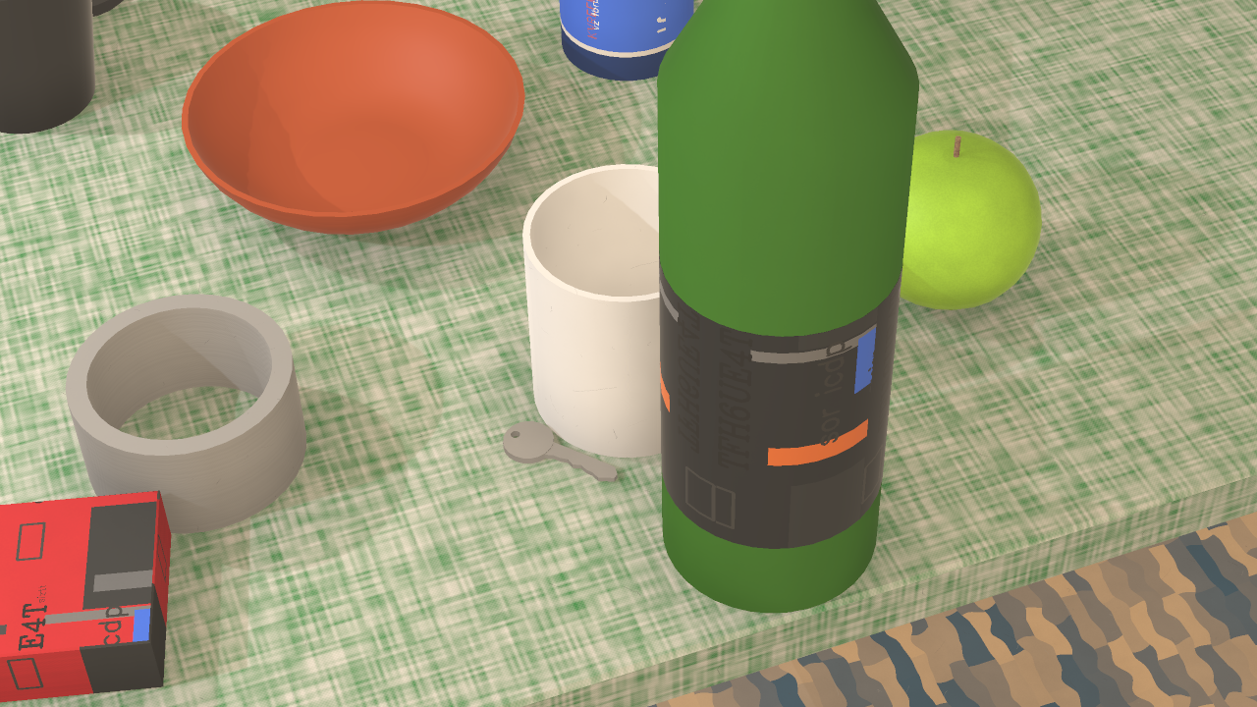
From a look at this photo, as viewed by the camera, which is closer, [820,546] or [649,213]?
[820,546]

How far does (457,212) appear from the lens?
1051 millimetres

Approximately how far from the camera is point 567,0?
110.4cm

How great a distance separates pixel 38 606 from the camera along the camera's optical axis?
33.49 inches

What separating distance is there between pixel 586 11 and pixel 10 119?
0.947ft

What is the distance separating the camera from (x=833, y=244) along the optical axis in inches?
29.19

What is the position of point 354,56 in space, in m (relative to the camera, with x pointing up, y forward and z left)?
(0.148, 1.105, 0.137)

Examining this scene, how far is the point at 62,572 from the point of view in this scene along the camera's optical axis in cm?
86.2

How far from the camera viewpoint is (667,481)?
2.849 ft

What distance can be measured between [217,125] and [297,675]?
316 mm

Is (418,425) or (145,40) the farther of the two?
(145,40)

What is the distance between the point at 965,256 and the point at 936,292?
0.023 meters

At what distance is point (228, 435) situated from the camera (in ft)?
2.909

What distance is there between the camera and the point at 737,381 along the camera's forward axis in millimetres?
789

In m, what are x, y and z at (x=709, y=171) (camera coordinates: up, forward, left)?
(0.060, 0.728, -0.027)

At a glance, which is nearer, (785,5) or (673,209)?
(785,5)

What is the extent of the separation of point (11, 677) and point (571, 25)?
0.444m
